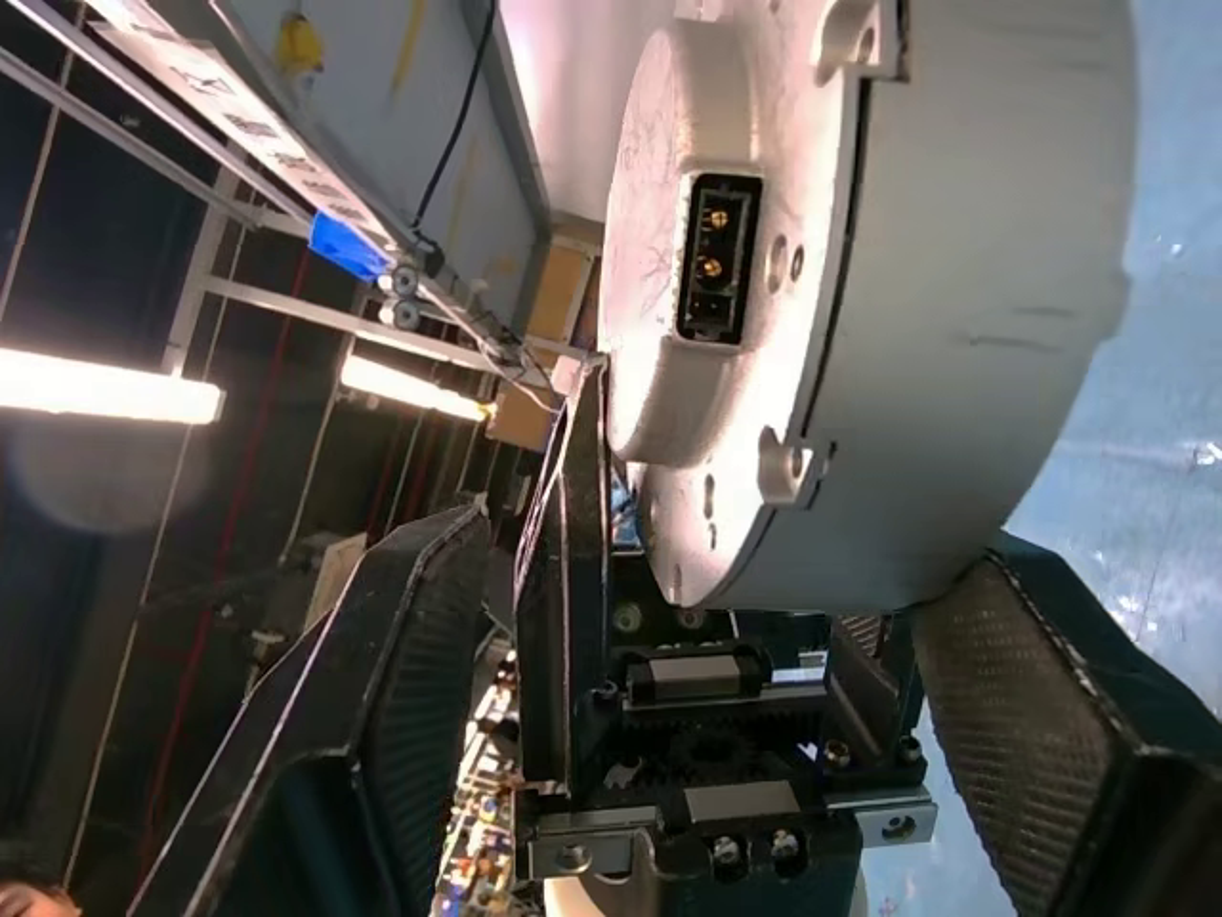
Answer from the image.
Quick check: how far is the housing at (993,287) from the connector socket at (724,251)? Tell me briefly. Answer: Between the housing at (993,287) and the connector socket at (724,251), the distance is 0.025 m.
how big is the connector socket at (724,251) lengthwise
Tell me briefly. Answer: Measured end to end, the connector socket at (724,251) is approximately 0.016 m.
How far away does the housing at (993,287) sit from the point where this was shot? Tell me briefly. Answer: From the lens, the housing at (993,287) is about 0.062 m away.
